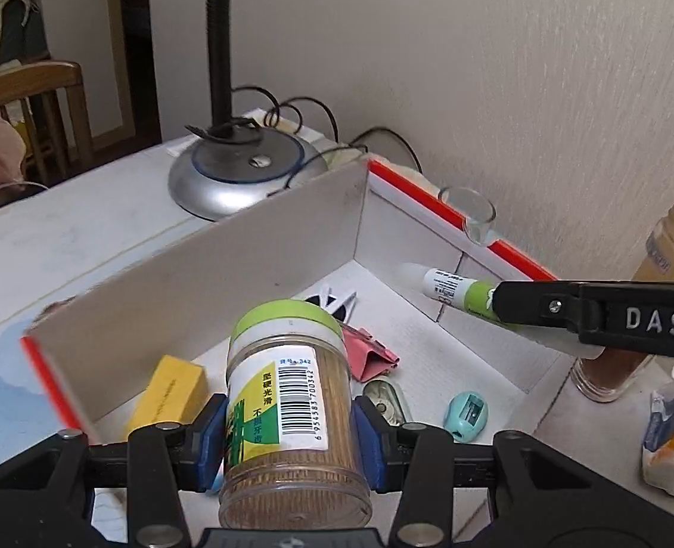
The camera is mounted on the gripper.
Query: Which is more close to camera, the spot at pixel (432, 356) or the spot at pixel (311, 414)? Reply in plain English.
Result: The spot at pixel (311, 414) is closest.
Query: how much farther is the spot at pixel (108, 141) compared to the spot at pixel (6, 430)
Reply in plain English.
Result: The spot at pixel (108, 141) sits 1.700 m further back.
Query: farther from camera: the spot at pixel (598, 411) or the spot at pixel (381, 515)? Reply in plain English.
Result: The spot at pixel (598, 411) sits farther back.
Query: Looking at this photo, what's the depth of the spot at pixel (396, 405)? Reply in plain English.
Result: Its depth is about 0.307 m.
Query: Say how far the spot at pixel (432, 356) is from the spot at pixel (396, 405). Reply in plain English.
Result: Somewhere around 0.067 m.
